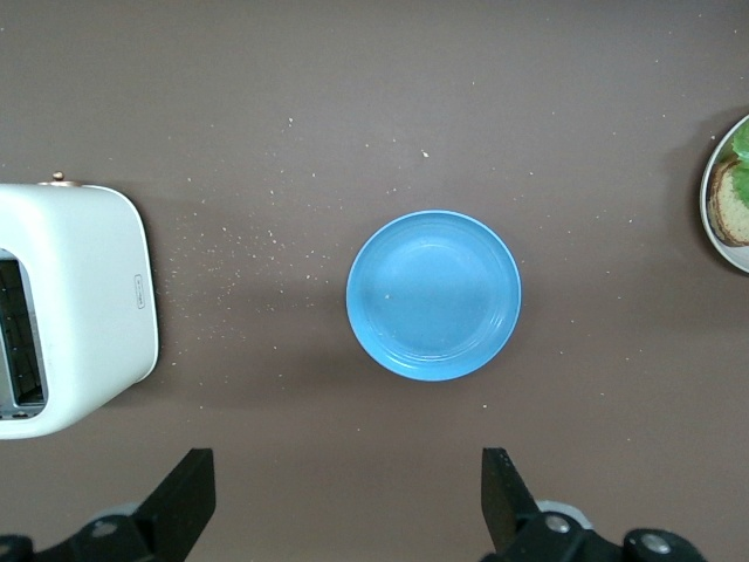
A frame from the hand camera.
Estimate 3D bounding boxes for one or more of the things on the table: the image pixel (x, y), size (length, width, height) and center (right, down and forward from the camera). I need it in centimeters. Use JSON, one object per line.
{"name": "blue plate", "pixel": [432, 295], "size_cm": [19.3, 19.2, 2.1], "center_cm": [6.8, 1.8, 52.8]}

